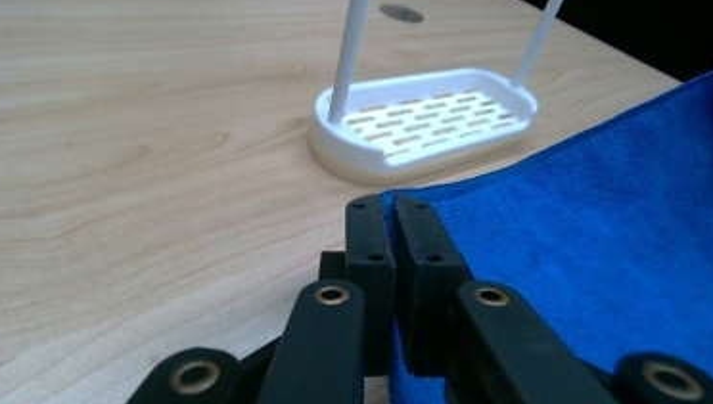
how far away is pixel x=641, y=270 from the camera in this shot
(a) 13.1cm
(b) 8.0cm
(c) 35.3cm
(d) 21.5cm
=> (d) 21.5cm
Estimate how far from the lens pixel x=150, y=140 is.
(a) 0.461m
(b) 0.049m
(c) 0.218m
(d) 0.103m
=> (c) 0.218m
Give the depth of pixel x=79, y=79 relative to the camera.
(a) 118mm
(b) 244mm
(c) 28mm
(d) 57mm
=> (b) 244mm
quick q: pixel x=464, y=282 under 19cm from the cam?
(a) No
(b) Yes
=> (b) Yes
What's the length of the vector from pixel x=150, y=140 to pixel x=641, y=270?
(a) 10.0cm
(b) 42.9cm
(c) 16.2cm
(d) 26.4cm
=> (d) 26.4cm
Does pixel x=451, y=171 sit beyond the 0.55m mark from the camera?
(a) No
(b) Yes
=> (a) No
